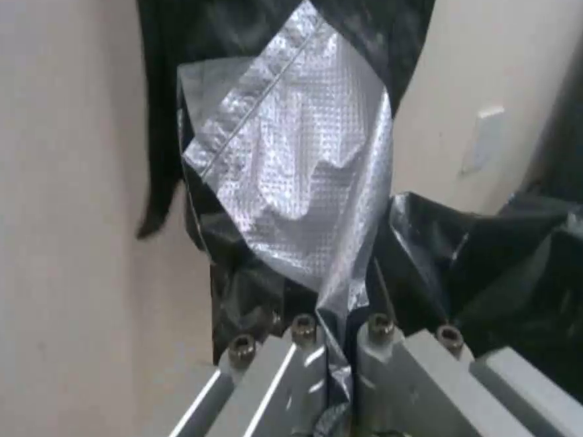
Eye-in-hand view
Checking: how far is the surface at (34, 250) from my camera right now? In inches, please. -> 10.1 in
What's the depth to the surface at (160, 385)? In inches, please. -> 16.4 in
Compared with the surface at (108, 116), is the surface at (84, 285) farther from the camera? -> Yes
